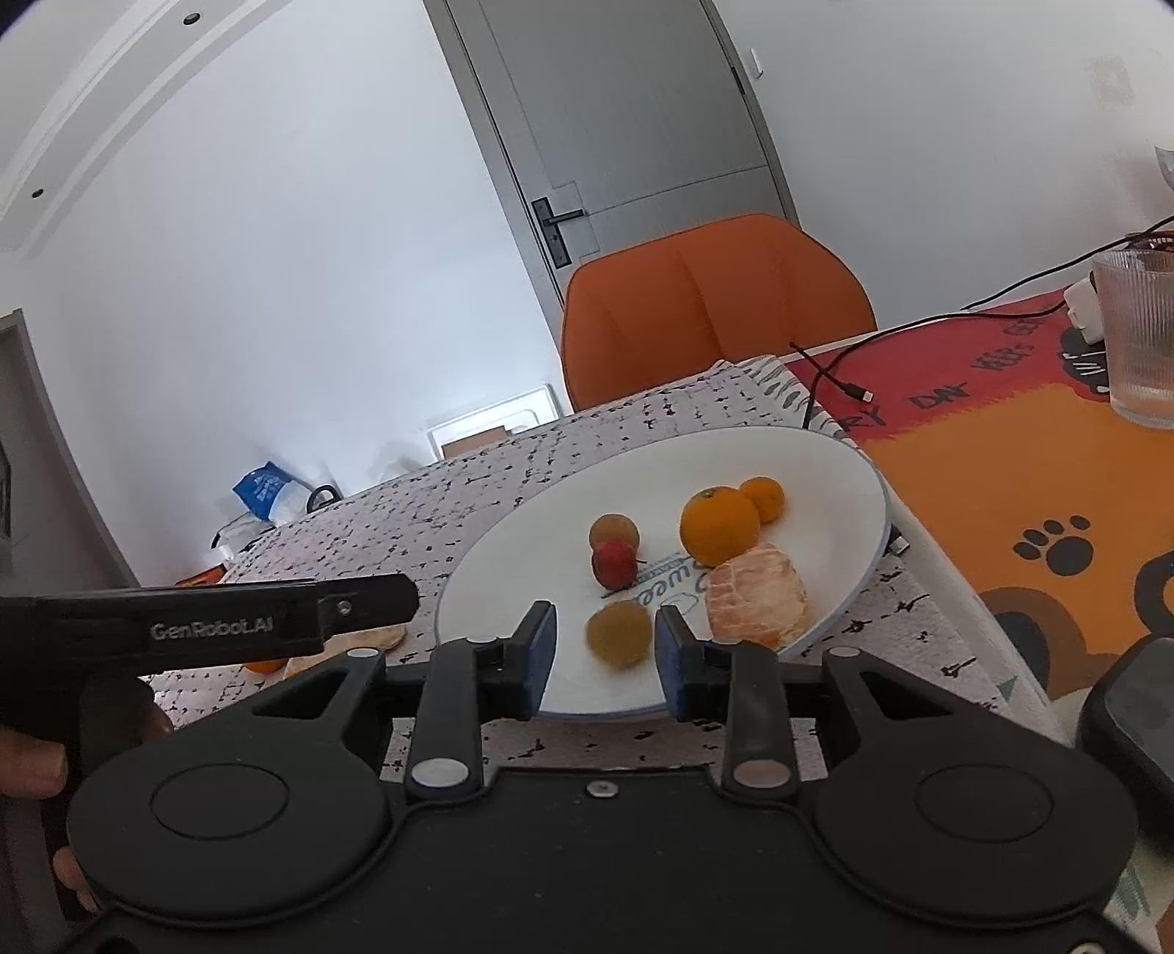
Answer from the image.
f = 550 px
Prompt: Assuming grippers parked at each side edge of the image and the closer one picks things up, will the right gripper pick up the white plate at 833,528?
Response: Yes.

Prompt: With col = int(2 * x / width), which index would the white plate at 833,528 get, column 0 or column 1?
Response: Column 1.

